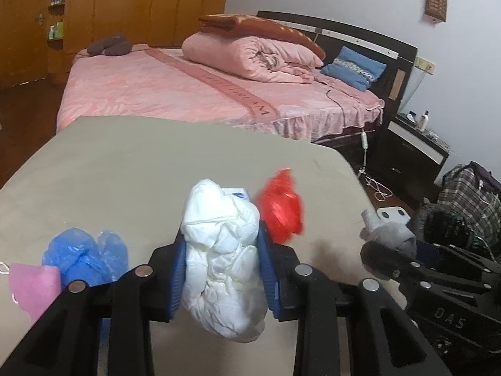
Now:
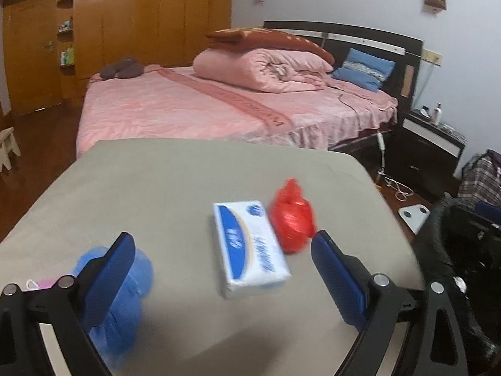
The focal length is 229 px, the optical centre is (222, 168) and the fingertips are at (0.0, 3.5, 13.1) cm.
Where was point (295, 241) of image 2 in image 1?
[281, 234]
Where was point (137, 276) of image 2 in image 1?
[112, 262]
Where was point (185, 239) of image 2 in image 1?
[163, 225]
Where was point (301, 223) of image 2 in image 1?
[288, 216]
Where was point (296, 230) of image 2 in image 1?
[282, 222]
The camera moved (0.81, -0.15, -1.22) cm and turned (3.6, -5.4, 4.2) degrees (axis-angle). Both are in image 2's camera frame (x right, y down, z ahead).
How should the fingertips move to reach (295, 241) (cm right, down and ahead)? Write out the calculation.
Same point in image 1: (281, 234)
Lens distortion: too large to triangulate
Depth ~ 21.3 cm
Right of the camera ~ 7.3 cm
Down from the camera ~ 7.3 cm
From the fingertips = (right, down, depth) - fingertips = (7.3, 7.3, 21.3) - (0.0, 3.5, 13.1) = (7.3, 3.8, 8.2) cm
Between the fingers? no
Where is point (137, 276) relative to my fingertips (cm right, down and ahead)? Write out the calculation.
Same point in image 1: (112, 262)
Lens distortion: too large to triangulate
Depth ~ 18.1 cm
Right of the camera ~ -7.8 cm
Down from the camera ~ 9.8 cm
From the fingertips = (right, down, depth) - fingertips = (-7.8, 9.8, 18.1) - (0.0, 3.5, 13.1) = (-7.8, 6.3, 5.0) cm
Between the fingers? no
